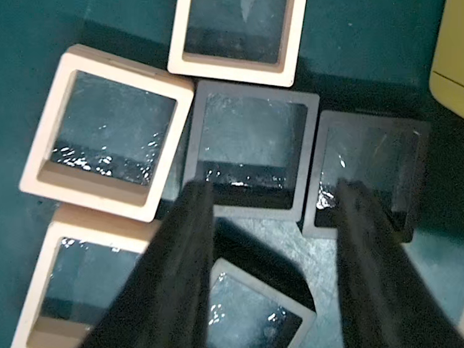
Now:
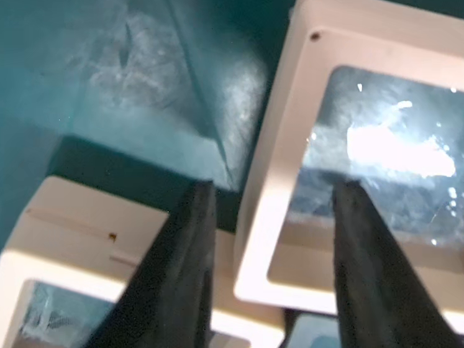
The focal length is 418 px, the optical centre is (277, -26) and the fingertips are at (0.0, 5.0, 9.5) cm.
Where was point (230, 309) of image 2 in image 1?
[166, 79]
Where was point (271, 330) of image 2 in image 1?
[185, 90]
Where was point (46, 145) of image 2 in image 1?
[77, 25]
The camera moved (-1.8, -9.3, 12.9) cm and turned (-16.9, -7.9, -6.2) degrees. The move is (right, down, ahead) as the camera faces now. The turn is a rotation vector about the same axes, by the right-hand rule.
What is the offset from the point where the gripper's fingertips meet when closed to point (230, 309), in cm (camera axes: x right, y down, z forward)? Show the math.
Match in image 1: (166, 79)
Lens distortion: small
With the camera's turn undone = (166, 79) rotated by (16.9, 7.9, 6.2) degrees = (225, -56)
Shift in y = -56 − 309 = -365 px
Pixels from centre = -56 − (-26) = -30 px
Depth = (focal length × move down − pixels from centre × move ahead) / shift = (418 × (-9.3) − (-30) × 12.9) / (-365) = (-3887.4 − (-387)) / (-365) = -3500.4 / (-365) = 9.6 cm
Right of the camera ≈ -1.1 cm
Down from the camera ≈ 7.2 cm
Offset = (right, down, depth) − fingertips = (-1.1, 7.2, 9.6) − (0.0, 5.0, 9.5) = (-1.1, 2.2, 0.1) cm
Between the fingers? no
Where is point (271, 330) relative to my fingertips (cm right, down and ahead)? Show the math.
Match in image 1: (185, 90)
Lens distortion: small
With the camera's turn undone = (185, 90) rotated by (16.9, 7.9, 6.2) degrees = (242, -44)
Shift in y = -44 − 330 = -374 px
Pixels from centre = -44 − (-26) = -18 px
Depth = (focal length × move down − pixels from centre × move ahead) / shift = (418 × (-9.3) − (-18) × 12.9) / (-374) = (-3887.4 − (-232.2)) / (-374) = -3655.2 / (-374) = 9.8 cm
Right of the camera ≈ -0.2 cm
Down from the camera ≈ 7.8 cm
Offset = (right, down, depth) − fingertips = (-0.2, 7.8, 9.8) − (0.0, 5.0, 9.5) = (-0.2, 2.8, 0.3) cm
Between the fingers? no
